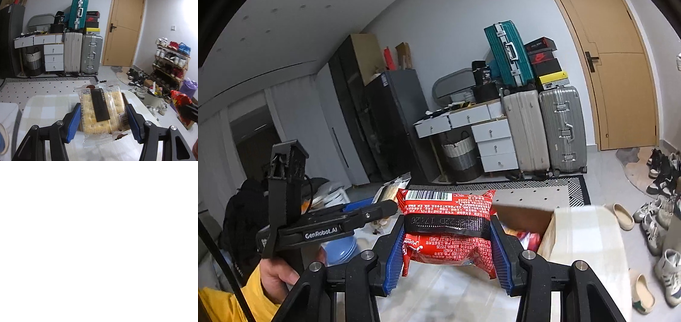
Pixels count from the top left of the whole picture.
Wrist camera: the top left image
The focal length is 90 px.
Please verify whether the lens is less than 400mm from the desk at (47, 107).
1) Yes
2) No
2) No
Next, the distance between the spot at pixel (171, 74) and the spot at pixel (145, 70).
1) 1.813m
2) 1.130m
2) 1.130m
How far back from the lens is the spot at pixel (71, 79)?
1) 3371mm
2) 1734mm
2) 1734mm
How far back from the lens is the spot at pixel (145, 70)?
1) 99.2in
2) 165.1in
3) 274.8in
1) 99.2in
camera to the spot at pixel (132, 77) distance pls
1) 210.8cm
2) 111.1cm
1) 210.8cm
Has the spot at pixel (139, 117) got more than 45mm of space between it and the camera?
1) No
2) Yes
2) Yes
